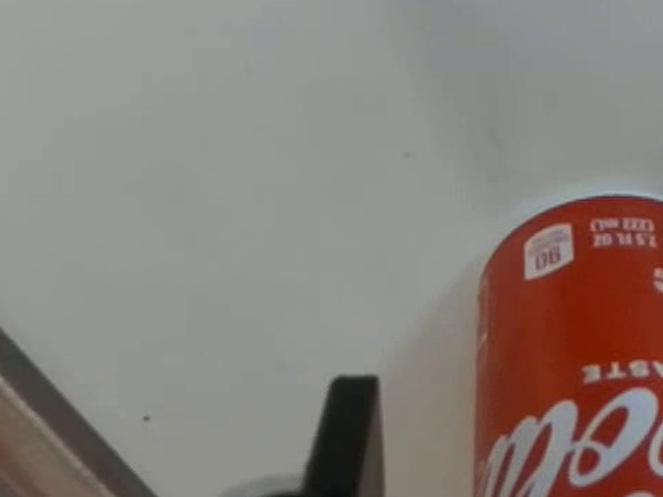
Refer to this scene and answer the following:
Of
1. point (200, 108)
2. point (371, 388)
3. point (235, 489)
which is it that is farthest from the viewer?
point (235, 489)

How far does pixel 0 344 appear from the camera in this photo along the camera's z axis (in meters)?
0.259

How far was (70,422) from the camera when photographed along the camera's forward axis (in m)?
0.278

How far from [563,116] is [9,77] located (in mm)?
106

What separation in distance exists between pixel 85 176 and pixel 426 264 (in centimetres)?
7.4

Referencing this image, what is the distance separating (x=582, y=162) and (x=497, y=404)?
53mm

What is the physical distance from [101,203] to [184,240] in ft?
0.062

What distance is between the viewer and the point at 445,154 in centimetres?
20.7

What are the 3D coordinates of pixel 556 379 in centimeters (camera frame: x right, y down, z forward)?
(3.9, 2.3, 17.6)

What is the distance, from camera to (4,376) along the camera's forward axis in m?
0.266

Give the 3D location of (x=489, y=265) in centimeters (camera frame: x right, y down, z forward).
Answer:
(3.5, 0.4, 22.1)

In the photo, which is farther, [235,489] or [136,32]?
[235,489]

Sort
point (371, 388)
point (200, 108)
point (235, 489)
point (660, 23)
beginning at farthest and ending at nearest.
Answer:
point (235, 489)
point (200, 108)
point (660, 23)
point (371, 388)

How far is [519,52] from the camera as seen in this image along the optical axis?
190 mm

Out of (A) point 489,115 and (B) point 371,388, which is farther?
(A) point 489,115

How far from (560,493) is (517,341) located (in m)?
0.040

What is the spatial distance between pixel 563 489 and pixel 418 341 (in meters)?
0.088

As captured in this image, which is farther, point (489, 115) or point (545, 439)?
point (489, 115)

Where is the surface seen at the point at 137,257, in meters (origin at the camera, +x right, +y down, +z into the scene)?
(-0.042, 0.002, 0.235)

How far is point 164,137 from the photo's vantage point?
212 millimetres

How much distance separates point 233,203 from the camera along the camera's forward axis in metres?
0.222

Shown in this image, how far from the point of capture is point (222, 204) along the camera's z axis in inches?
8.74

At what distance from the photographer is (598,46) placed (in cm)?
18.7
